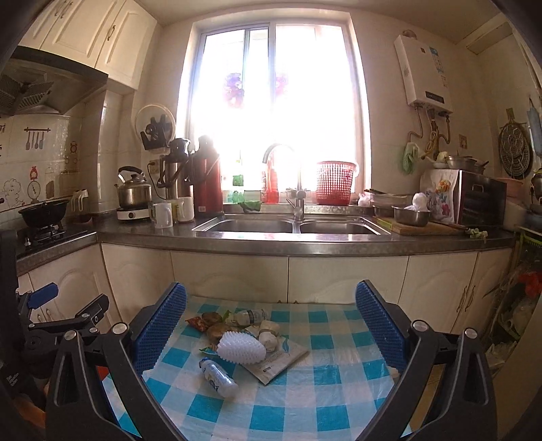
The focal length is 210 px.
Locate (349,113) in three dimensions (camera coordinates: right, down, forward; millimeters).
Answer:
(482, -700, 1112)

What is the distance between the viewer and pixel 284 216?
105.9 centimetres

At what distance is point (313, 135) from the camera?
116.7cm

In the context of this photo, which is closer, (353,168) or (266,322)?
(266,322)

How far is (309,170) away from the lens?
1.170m

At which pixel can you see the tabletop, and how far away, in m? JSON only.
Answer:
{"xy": [305, 400], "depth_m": 0.279}

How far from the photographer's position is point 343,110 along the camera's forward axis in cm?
111.3

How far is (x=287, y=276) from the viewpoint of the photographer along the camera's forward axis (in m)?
0.631

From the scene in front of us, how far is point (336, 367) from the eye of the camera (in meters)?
0.359

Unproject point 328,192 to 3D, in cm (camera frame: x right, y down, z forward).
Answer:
(28.9, -16.8, 103.8)

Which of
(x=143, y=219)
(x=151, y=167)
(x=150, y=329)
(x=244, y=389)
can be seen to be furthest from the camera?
(x=151, y=167)

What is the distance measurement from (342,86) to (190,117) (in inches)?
40.17

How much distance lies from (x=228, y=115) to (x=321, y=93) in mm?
612

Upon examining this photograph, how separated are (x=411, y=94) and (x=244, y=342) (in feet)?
4.603

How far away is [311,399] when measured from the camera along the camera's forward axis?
282 mm

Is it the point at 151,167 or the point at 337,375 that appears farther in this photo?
the point at 151,167

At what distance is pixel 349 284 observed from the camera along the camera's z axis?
0.618 m

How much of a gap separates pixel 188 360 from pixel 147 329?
16.62 inches
